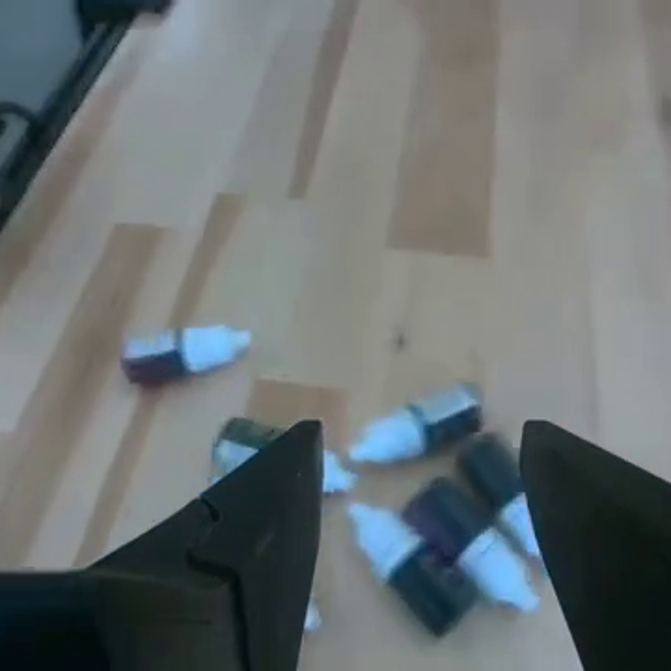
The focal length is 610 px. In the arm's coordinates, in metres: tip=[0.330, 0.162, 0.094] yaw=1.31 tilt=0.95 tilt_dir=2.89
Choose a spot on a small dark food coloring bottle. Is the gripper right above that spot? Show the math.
Small dark food coloring bottle: pixel (435, 589)
Spot straight below the gripper: (402, 569)
Gap right in the image ≈ 0.010 m
Gap up in the image ≈ -0.007 m
Image right, in the arm's axes = (cos(yaw), sin(yaw)) = (cos(1.31), sin(1.31)) = (0.258, 0.966)
Image up, in the arm's axes = (-sin(yaw), cos(yaw)) = (-0.966, 0.258)
Move = gap right × image right + gap up × image up = 0.010 × (0.258, 0.966) + (-0.007) × (-0.966, 0.258) = (0.009, 0.008) m
Target = tip + move = (0.330, 0.162) + (0.009, 0.008) = (0.339, 0.170) m
Length of the move = √(0.009² + 0.008²) = 0.012 m
Lined up (within 0.02 m)? 0.012 < 0.02, so yes
